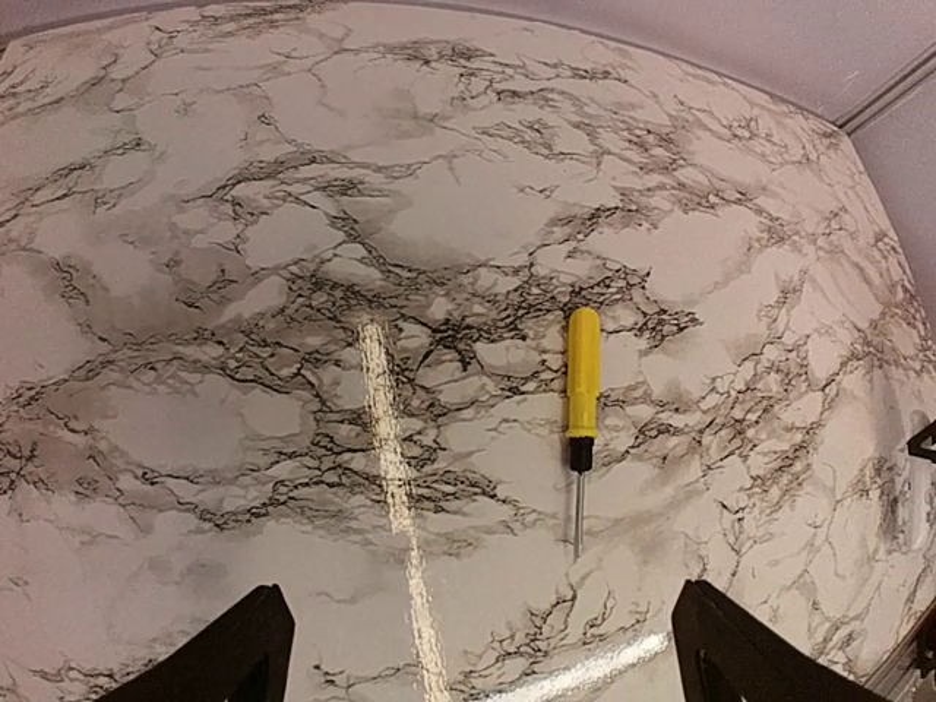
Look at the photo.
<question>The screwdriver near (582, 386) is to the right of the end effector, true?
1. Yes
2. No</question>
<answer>1</answer>
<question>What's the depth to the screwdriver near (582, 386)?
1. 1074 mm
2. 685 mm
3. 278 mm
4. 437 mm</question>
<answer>3</answer>
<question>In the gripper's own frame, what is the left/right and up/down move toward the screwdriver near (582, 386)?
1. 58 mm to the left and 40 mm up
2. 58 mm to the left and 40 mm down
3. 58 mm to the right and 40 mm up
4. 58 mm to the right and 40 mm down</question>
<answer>4</answer>
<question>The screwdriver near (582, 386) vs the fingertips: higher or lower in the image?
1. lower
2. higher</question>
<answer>2</answer>
